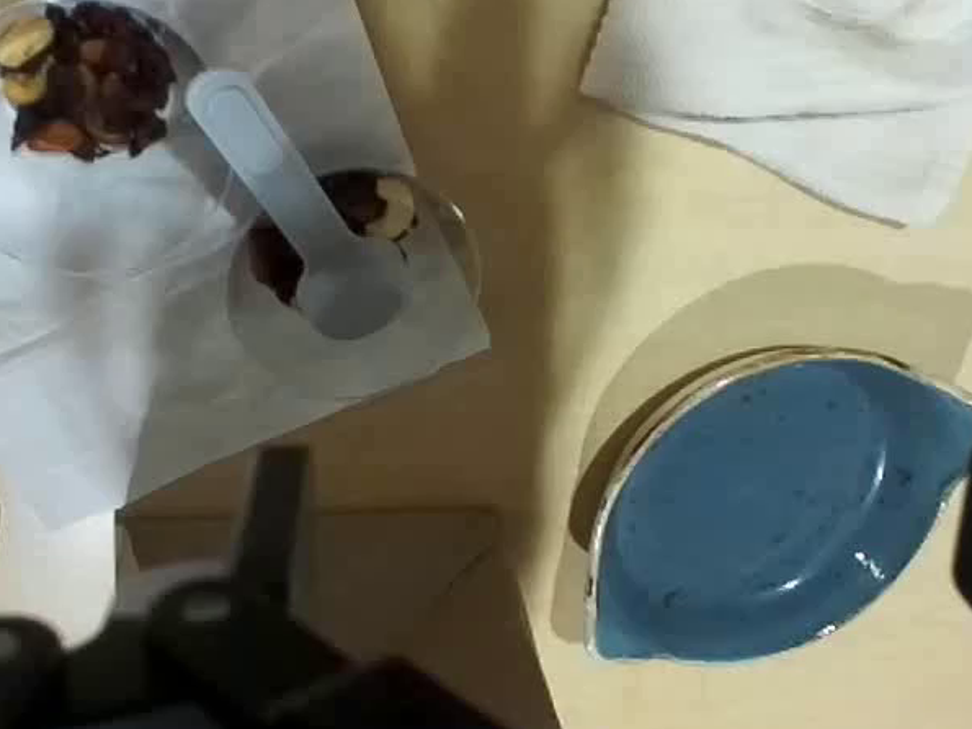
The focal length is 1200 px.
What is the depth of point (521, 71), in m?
0.457
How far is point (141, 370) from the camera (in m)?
0.482
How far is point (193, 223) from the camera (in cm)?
45.6
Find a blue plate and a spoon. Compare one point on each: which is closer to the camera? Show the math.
Blue plate: pixel (786, 476), depth ≈ 58.9 cm
Spoon: pixel (352, 296), depth ≈ 43.1 cm
Depths: 43.1 < 58.9
Closer to the camera: spoon
